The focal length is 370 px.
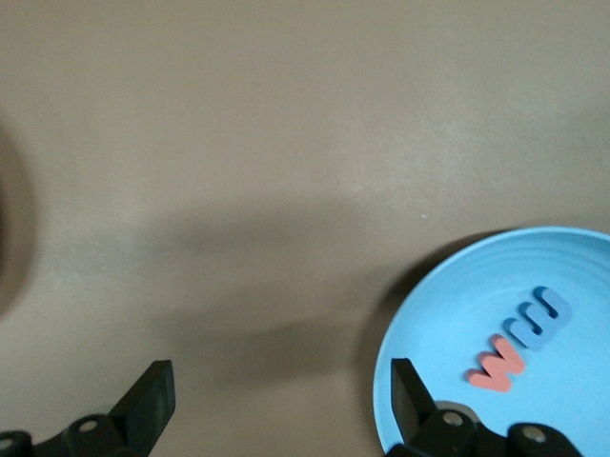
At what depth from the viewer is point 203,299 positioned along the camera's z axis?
0.250 m

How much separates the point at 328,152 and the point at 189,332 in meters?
0.154

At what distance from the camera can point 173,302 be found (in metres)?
0.252

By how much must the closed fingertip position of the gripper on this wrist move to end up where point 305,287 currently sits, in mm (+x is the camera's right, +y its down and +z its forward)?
(10, -22, 80)

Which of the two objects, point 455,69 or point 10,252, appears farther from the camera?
point 10,252

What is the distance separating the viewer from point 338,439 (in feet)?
0.819

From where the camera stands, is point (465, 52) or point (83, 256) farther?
point (83, 256)

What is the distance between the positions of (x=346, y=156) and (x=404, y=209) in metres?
0.050

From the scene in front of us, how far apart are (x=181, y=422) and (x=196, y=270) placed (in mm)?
109

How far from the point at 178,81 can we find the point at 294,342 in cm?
18.9

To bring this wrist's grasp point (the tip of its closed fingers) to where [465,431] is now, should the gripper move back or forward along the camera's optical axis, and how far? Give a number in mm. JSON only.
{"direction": "back", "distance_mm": 66}

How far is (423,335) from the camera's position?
0.230 m

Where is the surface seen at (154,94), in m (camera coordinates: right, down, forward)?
(-0.101, -0.090, 0.243)

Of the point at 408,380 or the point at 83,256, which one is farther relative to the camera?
the point at 83,256

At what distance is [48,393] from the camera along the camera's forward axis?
0.264 m

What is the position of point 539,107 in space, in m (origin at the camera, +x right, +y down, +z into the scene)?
(0.144, -0.076, 0.225)

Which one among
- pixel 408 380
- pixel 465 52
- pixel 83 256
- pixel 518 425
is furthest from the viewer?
pixel 83 256

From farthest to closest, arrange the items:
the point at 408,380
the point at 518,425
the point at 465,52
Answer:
the point at 465,52
the point at 408,380
the point at 518,425

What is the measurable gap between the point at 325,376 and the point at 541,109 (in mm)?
219

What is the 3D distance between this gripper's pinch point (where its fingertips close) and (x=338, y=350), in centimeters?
9.0

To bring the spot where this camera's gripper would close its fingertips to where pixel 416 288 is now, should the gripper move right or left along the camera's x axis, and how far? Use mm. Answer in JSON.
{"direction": "right", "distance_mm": 74}

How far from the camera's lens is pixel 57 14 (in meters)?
0.245

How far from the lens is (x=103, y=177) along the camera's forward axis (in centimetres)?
25.0

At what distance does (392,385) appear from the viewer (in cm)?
14.4

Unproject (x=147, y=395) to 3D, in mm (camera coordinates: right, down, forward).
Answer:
(-54, 56, 124)

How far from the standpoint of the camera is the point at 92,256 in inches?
10.00

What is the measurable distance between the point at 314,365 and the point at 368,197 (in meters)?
0.117
